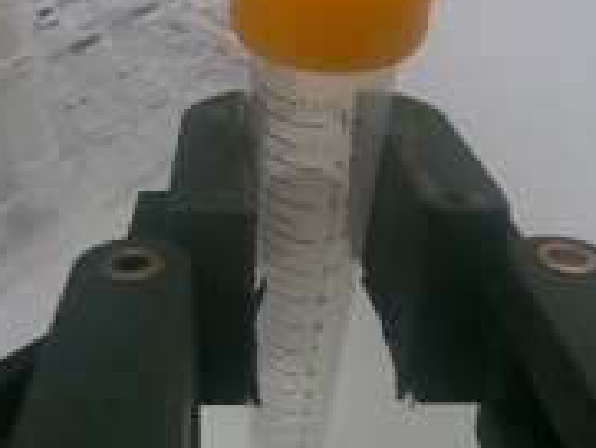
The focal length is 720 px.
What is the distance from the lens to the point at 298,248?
85 mm

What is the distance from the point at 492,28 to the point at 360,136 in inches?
10.98

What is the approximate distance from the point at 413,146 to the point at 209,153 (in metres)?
0.022

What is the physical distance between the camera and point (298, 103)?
6.9 centimetres

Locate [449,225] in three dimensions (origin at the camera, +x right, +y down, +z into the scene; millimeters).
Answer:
(15, 0, 71)

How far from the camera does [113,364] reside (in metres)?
0.056

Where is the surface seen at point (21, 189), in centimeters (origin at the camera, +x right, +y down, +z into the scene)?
(-8.8, -1.1, 22.2)

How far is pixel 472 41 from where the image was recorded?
31.9 centimetres

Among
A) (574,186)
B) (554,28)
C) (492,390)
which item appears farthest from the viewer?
(554,28)

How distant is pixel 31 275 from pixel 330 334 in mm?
156

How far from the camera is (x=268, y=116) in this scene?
0.235 feet

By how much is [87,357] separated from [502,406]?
0.150 feet

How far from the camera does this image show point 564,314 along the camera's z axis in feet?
0.215

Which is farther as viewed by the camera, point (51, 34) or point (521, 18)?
point (521, 18)

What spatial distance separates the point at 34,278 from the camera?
228 millimetres

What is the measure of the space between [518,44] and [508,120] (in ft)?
0.180

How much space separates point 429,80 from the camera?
0.299 m

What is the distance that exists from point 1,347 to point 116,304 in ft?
0.550

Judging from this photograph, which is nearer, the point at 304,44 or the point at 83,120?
the point at 304,44

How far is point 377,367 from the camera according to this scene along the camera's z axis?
20.8 cm

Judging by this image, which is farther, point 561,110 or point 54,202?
point 561,110

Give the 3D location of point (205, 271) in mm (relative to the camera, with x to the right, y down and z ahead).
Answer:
(-9, 5, 73)

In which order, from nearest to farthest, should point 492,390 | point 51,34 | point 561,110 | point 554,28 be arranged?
point 492,390
point 51,34
point 561,110
point 554,28
